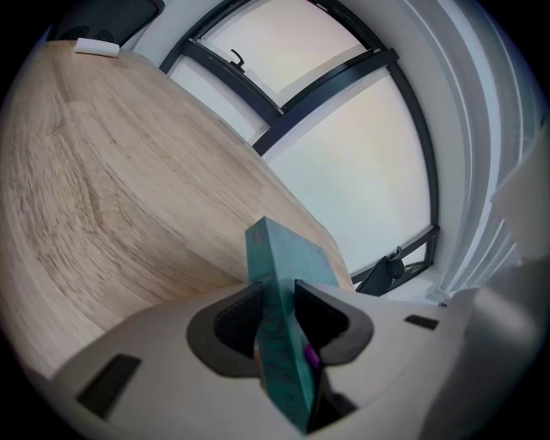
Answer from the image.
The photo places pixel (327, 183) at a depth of 81.3 centimeters.
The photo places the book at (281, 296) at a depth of 9.2 centimeters.
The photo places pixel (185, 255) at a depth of 8.6 centimeters.
